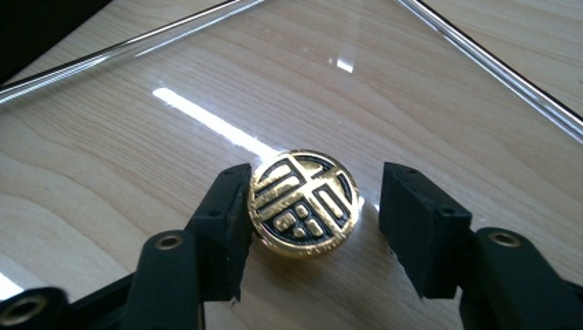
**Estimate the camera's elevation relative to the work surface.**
It's 4.4in up.

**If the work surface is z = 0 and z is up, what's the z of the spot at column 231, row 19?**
It's 0.0in up.

